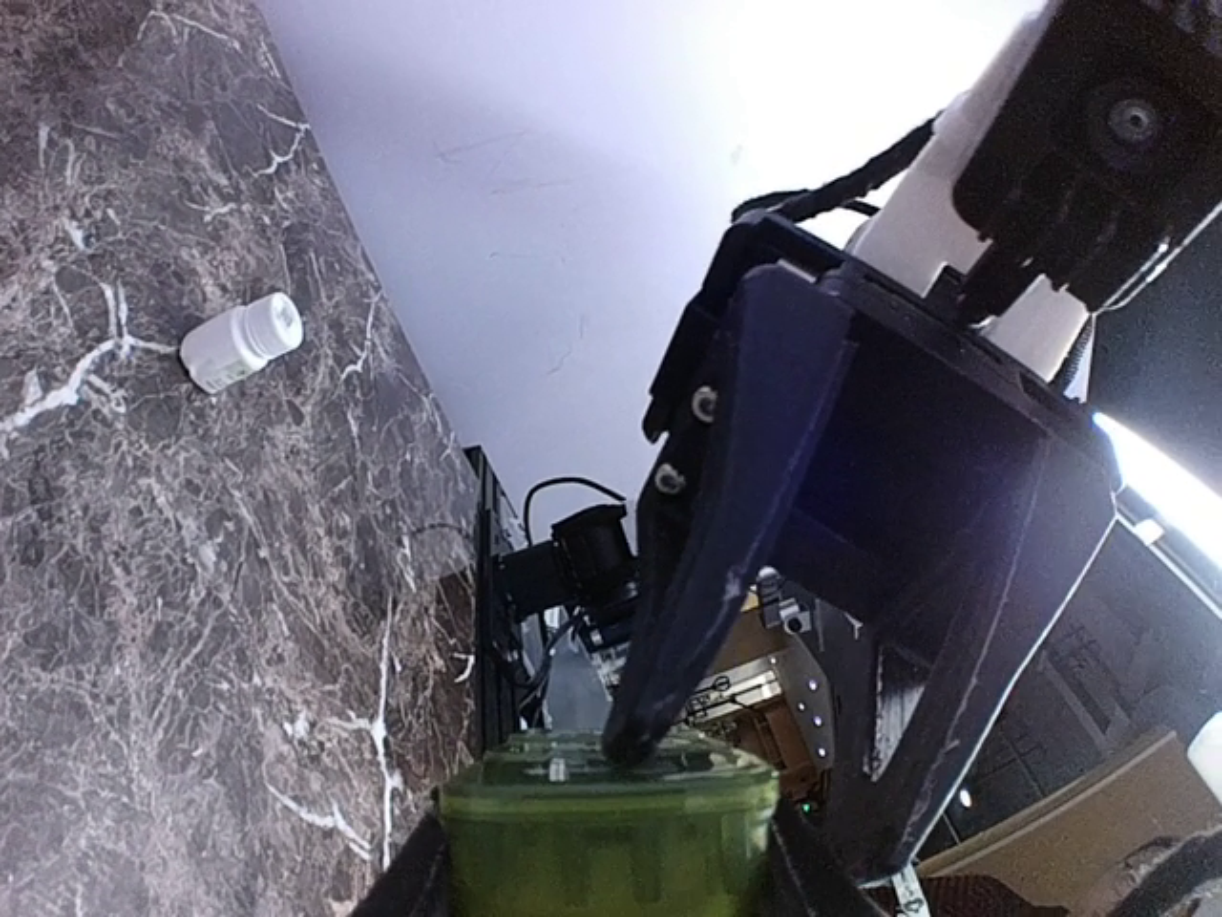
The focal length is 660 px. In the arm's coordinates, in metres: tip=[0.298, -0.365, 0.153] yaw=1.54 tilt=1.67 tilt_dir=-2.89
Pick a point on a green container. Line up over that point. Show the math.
Green container: at (558, 831)
Going straight down, the gripper lands at: (610, 808)
Offset right in the image ≈ -0.017 m
Offset up in the image ≈ -0.026 m
Image right, in the arm's axes = (cos(yaw), sin(yaw)) = (cos(1.54), sin(1.54)) = (0.031, 1.000)
Image up, in the arm's axes = (-sin(yaw), cos(yaw)) = (-1.000, 0.031)
Move = offset right * image right + offset up * image up = -0.017 * (0.031, 1.000) + (-0.026) * (-1.000, 0.031) = (0.025, -0.018) m
Target = tip + move = (0.298, -0.365) + (0.025, -0.018) = (0.323, -0.383) m
Length of the move = sqrt(0.025^2 + (-0.018)^2) = 0.031 m
Lined up already (within 0.02 m)? 0.031 >= 0.02, so no
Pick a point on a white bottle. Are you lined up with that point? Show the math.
White bottle: at (239, 339)
Going straight down, the gripper lands at: (610, 808)
Offset right in the image ≈ -0.137 m
Offset up in the image ≈ 0.159 m
Image right, in the arm's axes = (cos(yaw), sin(yaw)) = (cos(1.54), sin(1.54)) = (0.031, 1.000)
Image up, in the arm's axes = (-sin(yaw), cos(yaw)) = (-1.000, 0.031)
Move = offset right * image right + offset up * image up = -0.137 * (0.031, 1.000) + 0.159 * (-1.000, 0.031) = (-0.163, -0.132) m
Target = tip + move = (0.298, -0.365) + (-0.163, -0.132) = (0.135, -0.497) m
Length of the move = sqrt((-0.163)^2 + (-0.132)^2) = 0.210 m
Lined up (within 0.02 m)? 0.210 >= 0.02, so no
